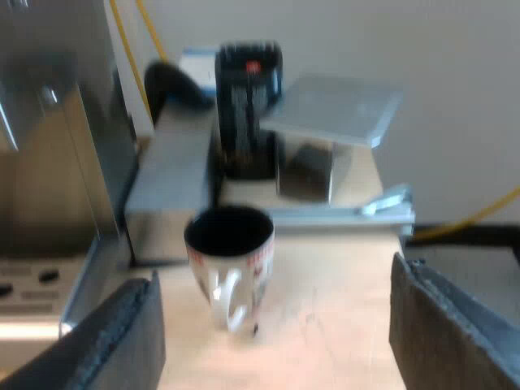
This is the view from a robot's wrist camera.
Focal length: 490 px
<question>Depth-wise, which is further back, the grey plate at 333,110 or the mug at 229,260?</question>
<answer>grey plate</answer>
